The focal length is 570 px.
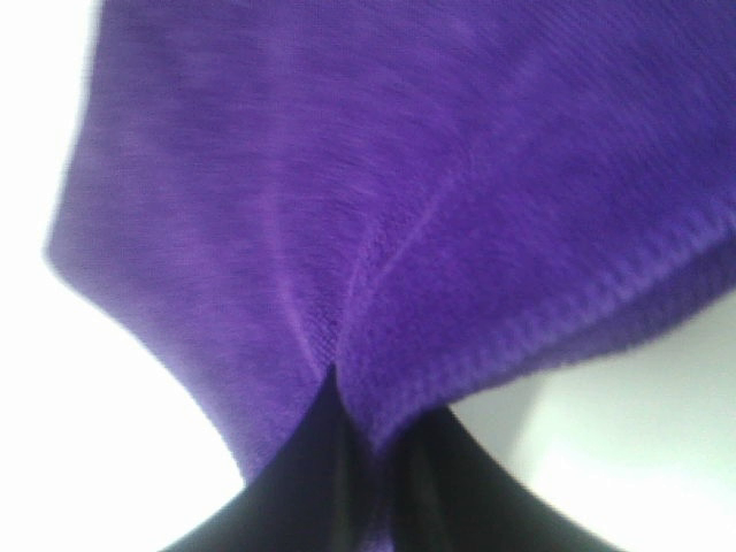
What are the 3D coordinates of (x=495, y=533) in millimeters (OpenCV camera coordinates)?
(14, 30, 62)

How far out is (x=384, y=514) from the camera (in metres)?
0.101

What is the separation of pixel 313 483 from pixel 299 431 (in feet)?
0.050

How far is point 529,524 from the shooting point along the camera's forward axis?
0.211 ft

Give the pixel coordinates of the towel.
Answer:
(378, 173)

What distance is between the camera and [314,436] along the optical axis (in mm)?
87

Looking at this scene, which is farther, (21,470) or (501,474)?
(21,470)

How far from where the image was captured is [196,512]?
0.709 feet

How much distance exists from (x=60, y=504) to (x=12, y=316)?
0.091 m

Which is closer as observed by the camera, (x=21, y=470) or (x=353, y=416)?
(x=353, y=416)

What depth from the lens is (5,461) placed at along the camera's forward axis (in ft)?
0.907

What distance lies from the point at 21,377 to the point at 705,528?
0.254 m

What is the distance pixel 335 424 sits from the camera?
0.297 ft

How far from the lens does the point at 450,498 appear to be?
7.1 cm

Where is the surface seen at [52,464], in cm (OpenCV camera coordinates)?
(-14.0, 9.2, 25.7)

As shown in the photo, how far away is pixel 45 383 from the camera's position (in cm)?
24.2

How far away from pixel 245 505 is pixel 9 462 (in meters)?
0.266
